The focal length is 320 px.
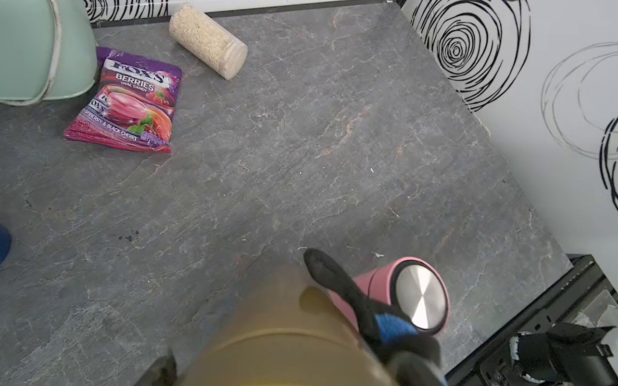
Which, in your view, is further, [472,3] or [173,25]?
[472,3]

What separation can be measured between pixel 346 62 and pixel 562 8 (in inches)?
16.01

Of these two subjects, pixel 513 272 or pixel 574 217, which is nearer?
pixel 513 272

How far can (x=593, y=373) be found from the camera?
1.434ft

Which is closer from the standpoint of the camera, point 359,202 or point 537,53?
point 359,202

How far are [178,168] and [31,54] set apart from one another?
21.4 cm

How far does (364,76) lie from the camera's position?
70.6 cm

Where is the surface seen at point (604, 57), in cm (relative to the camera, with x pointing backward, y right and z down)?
(-62.1, 52.7, -22.9)

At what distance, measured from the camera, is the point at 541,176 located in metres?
0.758

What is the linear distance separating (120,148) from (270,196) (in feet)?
0.751

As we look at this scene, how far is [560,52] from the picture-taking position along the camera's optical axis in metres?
0.670

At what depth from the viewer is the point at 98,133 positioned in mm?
420

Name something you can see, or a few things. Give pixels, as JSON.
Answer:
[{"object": "gold thermos", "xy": [276, 361]}]

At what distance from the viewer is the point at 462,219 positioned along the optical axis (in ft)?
2.117

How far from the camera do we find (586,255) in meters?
0.729

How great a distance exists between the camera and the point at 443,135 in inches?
28.41

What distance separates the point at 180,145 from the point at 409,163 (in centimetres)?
43.0

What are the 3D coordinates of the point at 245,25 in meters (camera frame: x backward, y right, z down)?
(-0.639, -0.131, -0.317)
